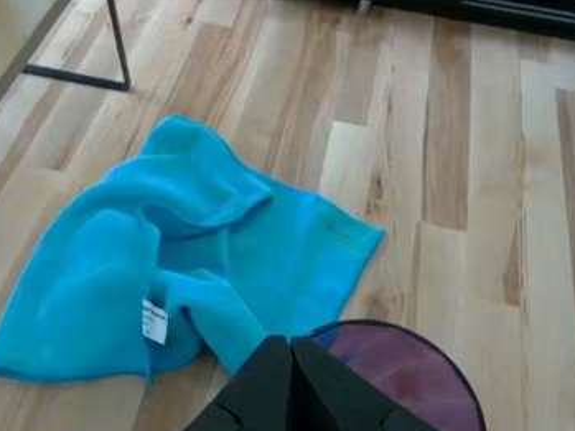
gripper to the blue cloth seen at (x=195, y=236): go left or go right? I'd say left.
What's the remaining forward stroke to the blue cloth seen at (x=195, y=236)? About 305 millimetres.
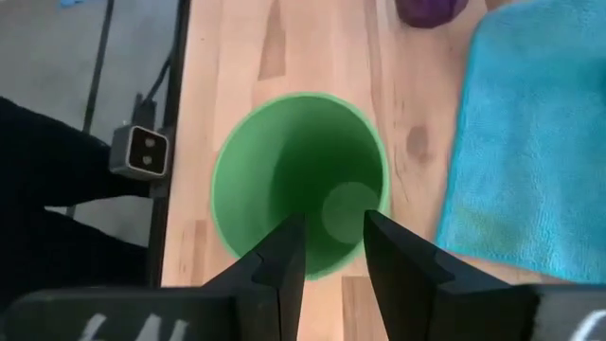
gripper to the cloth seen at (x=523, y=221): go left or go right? I'd say right.
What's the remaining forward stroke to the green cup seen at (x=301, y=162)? About 98 millimetres.
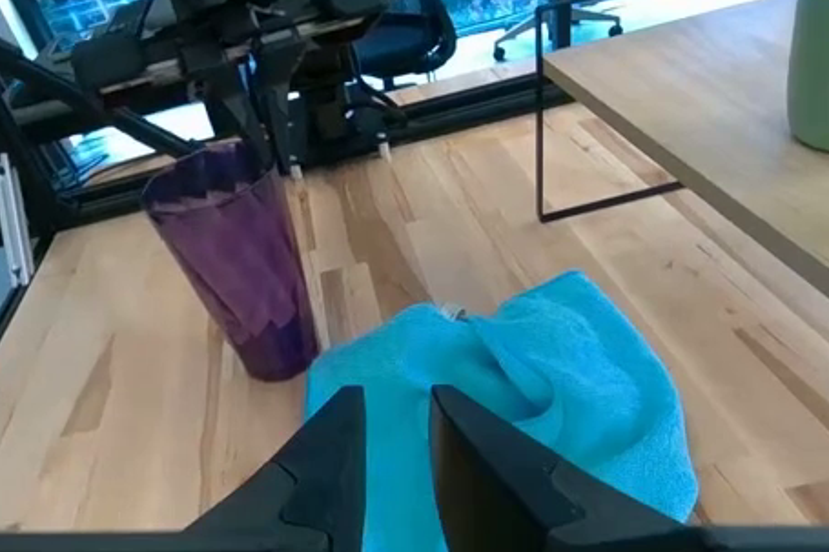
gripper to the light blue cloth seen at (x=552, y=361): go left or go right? I'd say right.
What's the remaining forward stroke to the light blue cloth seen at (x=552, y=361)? About 210 millimetres.
